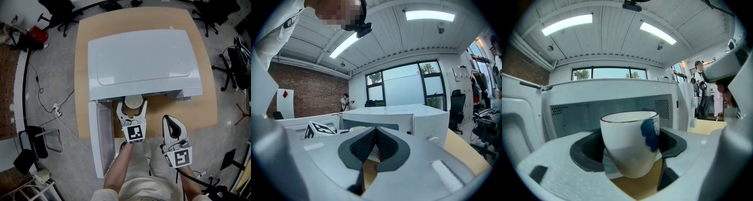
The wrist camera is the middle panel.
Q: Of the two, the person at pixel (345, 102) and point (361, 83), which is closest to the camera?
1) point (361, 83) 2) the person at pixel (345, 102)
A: 2
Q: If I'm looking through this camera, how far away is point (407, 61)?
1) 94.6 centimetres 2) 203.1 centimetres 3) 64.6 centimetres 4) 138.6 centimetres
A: 2
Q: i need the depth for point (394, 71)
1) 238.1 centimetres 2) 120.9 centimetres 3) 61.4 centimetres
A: 1
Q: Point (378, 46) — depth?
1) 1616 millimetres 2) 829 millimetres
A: 1
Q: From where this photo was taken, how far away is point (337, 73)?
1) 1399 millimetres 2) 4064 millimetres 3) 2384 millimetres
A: 3
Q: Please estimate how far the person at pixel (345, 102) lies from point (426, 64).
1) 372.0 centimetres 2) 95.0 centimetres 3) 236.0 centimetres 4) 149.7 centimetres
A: 1
